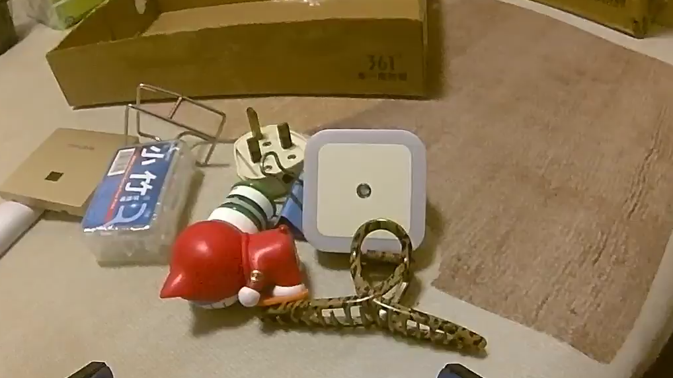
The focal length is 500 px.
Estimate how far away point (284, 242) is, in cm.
24.3
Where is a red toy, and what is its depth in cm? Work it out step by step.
Position in the image: (219, 264)
Opposite edges: (170, 263), (299, 263)
Apparent size = 299 - 170 = 129 px
Actual size ≈ 6.4 cm
Depth = focal length × actual size / apparent size = 500 × 6.4 / 129 = 24.8 cm
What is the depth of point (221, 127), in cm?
35.1
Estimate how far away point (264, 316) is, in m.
0.253
